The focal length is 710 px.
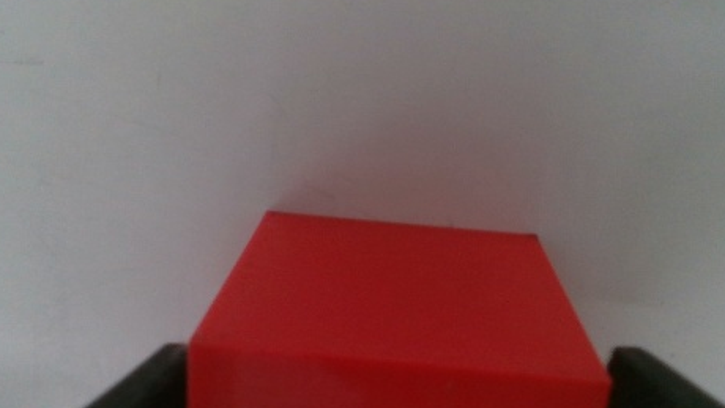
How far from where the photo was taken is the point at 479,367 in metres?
0.088

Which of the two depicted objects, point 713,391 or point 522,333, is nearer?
point 522,333

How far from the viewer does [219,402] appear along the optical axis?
9.1cm

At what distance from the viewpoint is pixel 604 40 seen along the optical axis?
12.2 centimetres

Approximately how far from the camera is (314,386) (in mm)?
89

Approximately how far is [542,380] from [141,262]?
8.5 cm

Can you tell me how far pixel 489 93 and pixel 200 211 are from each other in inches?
2.28

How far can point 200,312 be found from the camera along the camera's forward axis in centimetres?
14.2

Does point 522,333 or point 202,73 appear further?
point 202,73

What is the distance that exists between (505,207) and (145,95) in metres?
0.069

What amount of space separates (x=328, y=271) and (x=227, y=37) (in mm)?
46

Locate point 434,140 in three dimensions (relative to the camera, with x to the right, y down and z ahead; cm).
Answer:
(1.3, -1.1, 12.9)

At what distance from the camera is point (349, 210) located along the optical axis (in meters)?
0.134

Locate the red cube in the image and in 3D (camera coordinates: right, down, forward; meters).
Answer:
(397, 352), at (0.004, 0.019, 0.090)

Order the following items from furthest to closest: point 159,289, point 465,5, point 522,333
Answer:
point 159,289 > point 465,5 > point 522,333

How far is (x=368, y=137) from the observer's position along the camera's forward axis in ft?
0.425

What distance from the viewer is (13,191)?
13.7 centimetres

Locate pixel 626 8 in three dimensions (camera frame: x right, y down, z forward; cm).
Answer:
(4.4, -3.3, 12.0)
